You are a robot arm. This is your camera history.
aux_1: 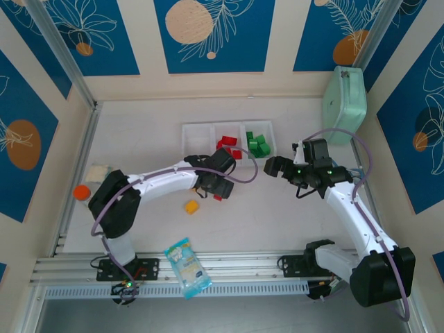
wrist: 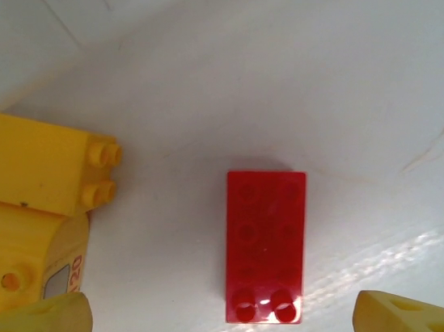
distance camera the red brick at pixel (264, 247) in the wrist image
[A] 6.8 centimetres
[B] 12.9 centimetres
[B] 12.9 centimetres

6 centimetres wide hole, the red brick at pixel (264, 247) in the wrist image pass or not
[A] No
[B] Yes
[B] Yes

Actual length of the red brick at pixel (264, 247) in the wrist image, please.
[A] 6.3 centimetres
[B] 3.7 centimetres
[A] 6.3 centimetres

